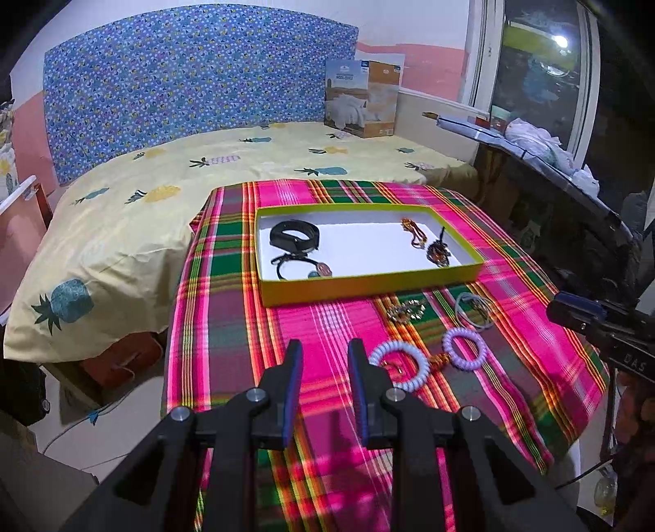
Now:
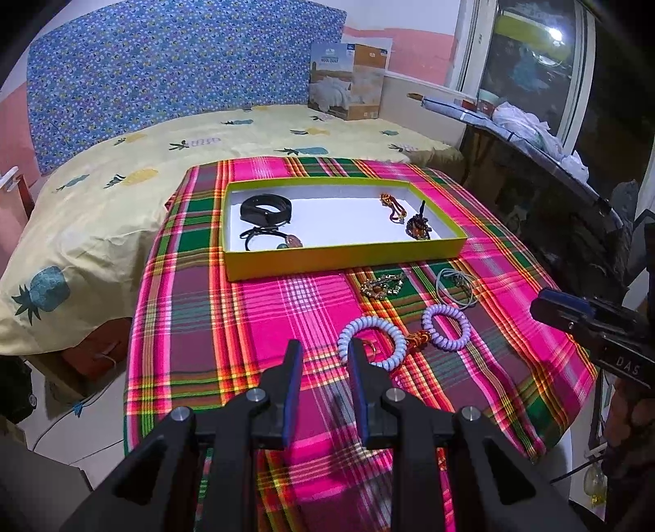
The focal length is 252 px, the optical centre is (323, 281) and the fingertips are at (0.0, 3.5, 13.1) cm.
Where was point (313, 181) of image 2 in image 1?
[338, 208]
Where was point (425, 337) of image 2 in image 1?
[446, 359]
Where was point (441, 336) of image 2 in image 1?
[459, 357]
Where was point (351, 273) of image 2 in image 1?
[377, 299]
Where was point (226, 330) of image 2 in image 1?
[263, 354]
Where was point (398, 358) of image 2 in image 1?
[421, 379]
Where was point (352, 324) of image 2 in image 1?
[380, 347]
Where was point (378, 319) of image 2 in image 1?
[402, 343]
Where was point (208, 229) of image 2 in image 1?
[239, 254]
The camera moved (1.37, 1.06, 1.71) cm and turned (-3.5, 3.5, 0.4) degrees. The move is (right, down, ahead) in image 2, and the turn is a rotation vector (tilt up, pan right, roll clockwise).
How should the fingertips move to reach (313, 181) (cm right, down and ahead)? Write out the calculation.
In image 1: (338, 208)
Lens distortion: too large to triangulate
Estimated depth: about 32.9 cm
Right of the camera: about -1.4 cm
Down from the camera: about -13.7 cm
Offset = (right, down, depth) - fingertips = (-1.4, -13.7, 32.9) - (0.0, 3.5, 13.1) = (-1.4, -17.2, 19.8) cm
Would the fingertips close on that exact spot? no
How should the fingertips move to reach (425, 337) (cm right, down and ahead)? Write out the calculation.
In image 1: (446, 359)
Lens distortion: too large to triangulate
Estimated depth: about 18.7 cm
Right of the camera: about 8.2 cm
Down from the camera: about 4.5 cm
Offset = (right, down, depth) - fingertips = (8.2, 4.5, 18.7) - (0.0, 3.5, 13.1) = (8.2, 1.0, 5.6) cm
Would the fingertips close on that exact spot? no
